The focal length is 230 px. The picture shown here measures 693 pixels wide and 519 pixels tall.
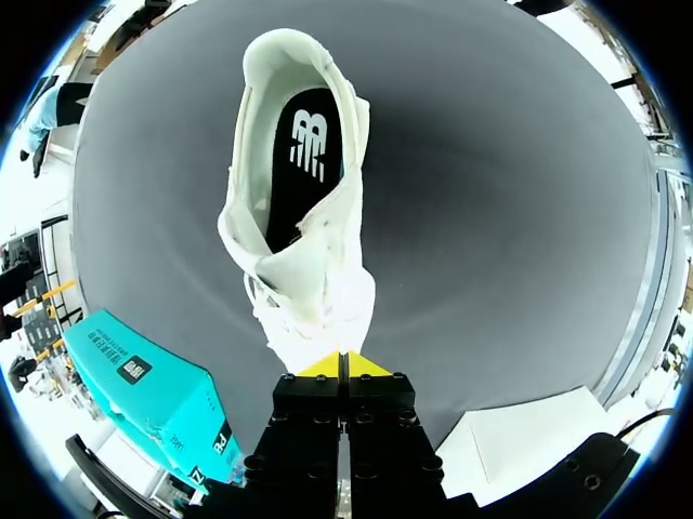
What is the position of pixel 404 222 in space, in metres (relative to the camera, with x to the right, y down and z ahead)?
(0.055, -0.039, 0.203)

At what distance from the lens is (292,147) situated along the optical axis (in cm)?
15.8

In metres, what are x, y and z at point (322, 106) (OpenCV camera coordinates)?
(-0.017, -0.120, 0.143)

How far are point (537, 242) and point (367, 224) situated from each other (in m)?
0.198

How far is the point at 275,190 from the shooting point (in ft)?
0.560

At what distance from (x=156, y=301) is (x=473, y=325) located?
44.2 cm

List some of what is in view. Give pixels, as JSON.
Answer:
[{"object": "shoe tongue", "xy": [326, 308]}]

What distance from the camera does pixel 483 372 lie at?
237 mm

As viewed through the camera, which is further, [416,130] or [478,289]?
[478,289]

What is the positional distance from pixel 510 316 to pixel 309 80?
31.0 cm

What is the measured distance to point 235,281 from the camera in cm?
23.7

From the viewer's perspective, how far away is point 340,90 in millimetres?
108

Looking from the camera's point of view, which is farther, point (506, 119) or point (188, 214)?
point (188, 214)

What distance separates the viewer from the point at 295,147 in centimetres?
15.8

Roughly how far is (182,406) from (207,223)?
0.249 metres

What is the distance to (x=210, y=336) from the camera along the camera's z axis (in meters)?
0.265

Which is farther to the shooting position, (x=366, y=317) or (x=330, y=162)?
(x=366, y=317)

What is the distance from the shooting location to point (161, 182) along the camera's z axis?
21.6cm
